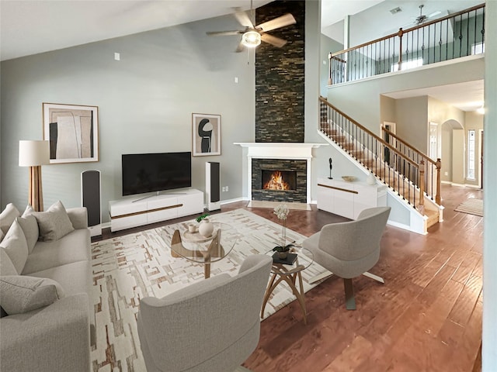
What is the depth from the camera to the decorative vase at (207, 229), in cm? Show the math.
Opposite edges: (206, 218), (206, 238)
True span across the line of sight: about 21.3 cm
Span in the image = 238 - 218 = 20 px
Focal length: about 260 px
Distance from the camera = focal length * true span / span in the image = 260 * 21.3 / 20 = 276.9 cm
